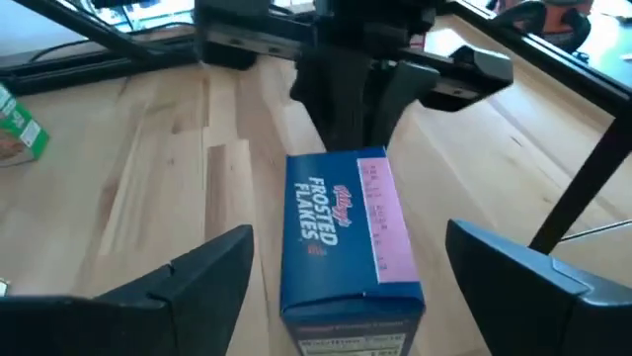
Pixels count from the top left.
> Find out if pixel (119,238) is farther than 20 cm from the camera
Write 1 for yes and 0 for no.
1
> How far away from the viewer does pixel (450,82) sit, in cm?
20.0 cm.
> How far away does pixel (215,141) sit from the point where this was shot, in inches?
13.9 in.
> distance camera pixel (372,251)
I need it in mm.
90 mm.
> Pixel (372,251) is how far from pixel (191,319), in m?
0.048 m.
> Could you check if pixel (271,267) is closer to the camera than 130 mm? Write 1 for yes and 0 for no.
0
